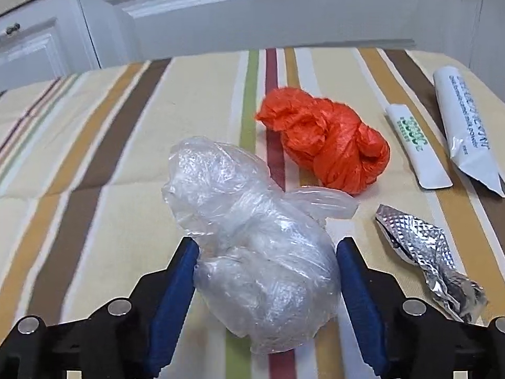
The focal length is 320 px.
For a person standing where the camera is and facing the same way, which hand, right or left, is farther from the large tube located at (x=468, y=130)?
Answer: left
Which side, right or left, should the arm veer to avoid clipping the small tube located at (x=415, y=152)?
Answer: left
